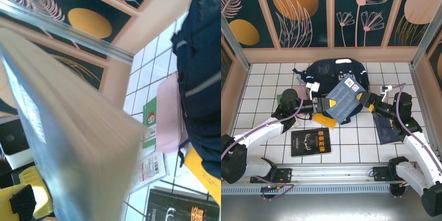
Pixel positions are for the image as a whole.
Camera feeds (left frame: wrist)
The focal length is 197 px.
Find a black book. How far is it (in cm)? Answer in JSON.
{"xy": [180, 219], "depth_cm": 38.2}
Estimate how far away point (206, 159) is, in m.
0.288
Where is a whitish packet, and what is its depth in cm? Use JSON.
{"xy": [151, 169], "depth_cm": 52.6}
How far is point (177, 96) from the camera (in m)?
0.473
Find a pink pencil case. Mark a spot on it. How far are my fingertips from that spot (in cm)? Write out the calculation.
Where the fingertips would meet: at (129, 194), depth ~ 9.3 cm
Pink pencil case: at (169, 119), depth ~ 47.6 cm
Forward = object depth - fingertip depth = 47.6 - 9.3 = 38.3 cm
Right of the fingertips ~ 10.5 cm
Down from the fingertips ~ -3.9 cm
Straight-line distance = sqrt(forward**2 + right**2 + down**2) = sqrt(38.3**2 + 10.5**2 + (-3.9)**2) = 39.9 cm
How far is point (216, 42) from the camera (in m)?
0.330
